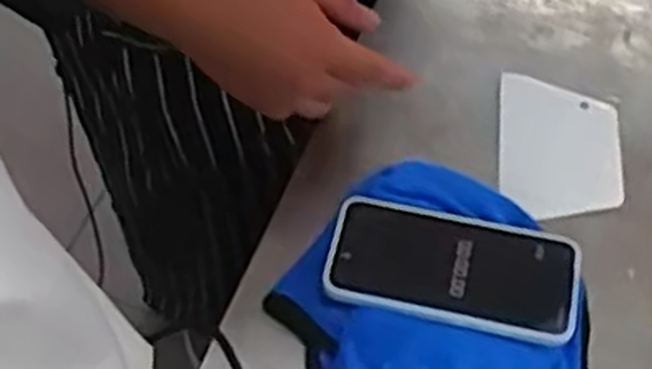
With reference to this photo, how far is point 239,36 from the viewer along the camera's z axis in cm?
60.5

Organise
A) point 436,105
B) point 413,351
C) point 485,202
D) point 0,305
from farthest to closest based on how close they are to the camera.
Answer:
point 436,105
point 485,202
point 413,351
point 0,305

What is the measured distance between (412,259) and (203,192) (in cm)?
30.3

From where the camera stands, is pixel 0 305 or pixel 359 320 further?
pixel 359 320

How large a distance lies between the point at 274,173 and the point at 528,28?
26.3cm

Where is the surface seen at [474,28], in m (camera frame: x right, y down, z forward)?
(0.122, -0.129, 0.799)

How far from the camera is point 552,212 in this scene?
0.660m

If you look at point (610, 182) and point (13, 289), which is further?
point (610, 182)

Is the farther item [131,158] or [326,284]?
[131,158]

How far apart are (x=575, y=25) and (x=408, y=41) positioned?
13.5 centimetres

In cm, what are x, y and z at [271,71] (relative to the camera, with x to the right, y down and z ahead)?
(-3.5, -7.3, 62.2)

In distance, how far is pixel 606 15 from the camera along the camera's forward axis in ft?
2.511

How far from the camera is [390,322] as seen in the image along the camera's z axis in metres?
0.587

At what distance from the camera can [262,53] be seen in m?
0.610

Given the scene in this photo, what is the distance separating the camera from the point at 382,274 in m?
0.597

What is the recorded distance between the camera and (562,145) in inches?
27.02

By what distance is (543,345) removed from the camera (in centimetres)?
58.2

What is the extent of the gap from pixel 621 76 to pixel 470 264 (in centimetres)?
24.1

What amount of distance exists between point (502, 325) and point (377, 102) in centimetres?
20.4

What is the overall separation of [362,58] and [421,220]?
11.2 centimetres

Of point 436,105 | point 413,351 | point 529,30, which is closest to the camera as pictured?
point 413,351

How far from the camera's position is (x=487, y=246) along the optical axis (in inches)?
24.19

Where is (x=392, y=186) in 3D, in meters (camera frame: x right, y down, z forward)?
(0.045, 0.001, 0.646)
